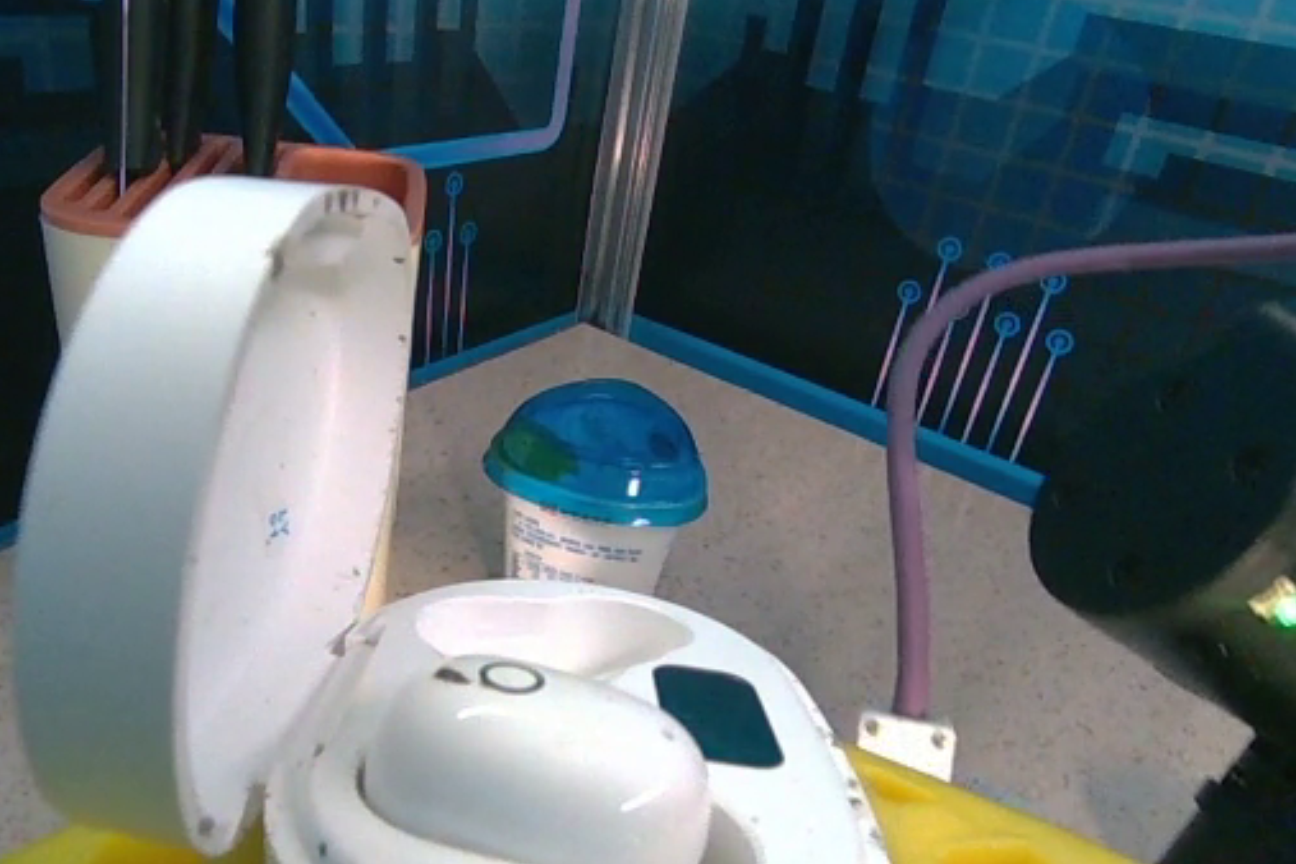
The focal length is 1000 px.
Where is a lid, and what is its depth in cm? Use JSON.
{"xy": [216, 446], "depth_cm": 5.2}
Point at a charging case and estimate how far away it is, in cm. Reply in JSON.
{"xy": [136, 663], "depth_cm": 5.2}
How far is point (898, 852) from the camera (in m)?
0.069
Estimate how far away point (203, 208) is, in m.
0.060
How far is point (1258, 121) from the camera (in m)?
0.583
